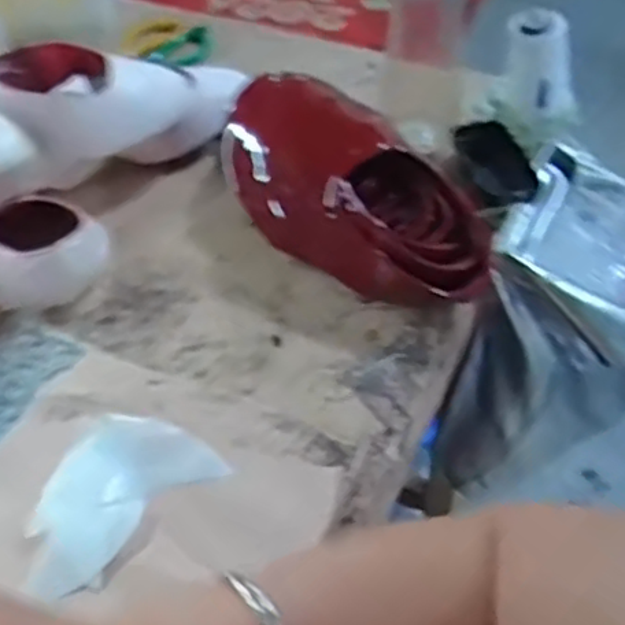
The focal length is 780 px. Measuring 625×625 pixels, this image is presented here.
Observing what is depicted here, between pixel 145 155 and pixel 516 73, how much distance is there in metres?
0.354

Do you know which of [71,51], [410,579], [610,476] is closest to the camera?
[410,579]

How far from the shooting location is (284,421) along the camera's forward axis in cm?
52.2

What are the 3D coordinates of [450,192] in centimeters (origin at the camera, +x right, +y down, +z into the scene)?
(10.5, -9.2, 59.6)

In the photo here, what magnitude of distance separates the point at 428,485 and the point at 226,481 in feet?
2.040

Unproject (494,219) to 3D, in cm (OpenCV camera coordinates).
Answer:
(15.7, -8.0, 67.7)

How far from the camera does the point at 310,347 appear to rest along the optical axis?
0.592 meters

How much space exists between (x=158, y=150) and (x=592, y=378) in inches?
17.69

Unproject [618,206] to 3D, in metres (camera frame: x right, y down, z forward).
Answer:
(0.295, -0.103, 0.758)

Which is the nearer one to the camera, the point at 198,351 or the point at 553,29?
the point at 198,351

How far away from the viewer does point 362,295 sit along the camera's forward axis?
0.607 meters

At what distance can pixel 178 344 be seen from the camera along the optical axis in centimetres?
58.9

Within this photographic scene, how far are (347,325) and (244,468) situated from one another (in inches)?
5.88

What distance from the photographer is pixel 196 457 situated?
49.4 centimetres

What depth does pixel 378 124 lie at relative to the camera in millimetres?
626

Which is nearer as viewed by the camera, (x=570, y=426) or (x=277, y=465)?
(x=277, y=465)

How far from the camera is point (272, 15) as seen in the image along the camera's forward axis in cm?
238.3

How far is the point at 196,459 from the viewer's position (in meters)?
0.493

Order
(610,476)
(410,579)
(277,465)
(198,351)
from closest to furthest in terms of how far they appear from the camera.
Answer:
(410,579), (277,465), (198,351), (610,476)

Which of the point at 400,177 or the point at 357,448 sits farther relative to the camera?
the point at 400,177

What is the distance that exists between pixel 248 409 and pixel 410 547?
19.4 centimetres

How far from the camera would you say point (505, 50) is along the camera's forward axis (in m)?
0.717

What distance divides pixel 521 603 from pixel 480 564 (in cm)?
2.7
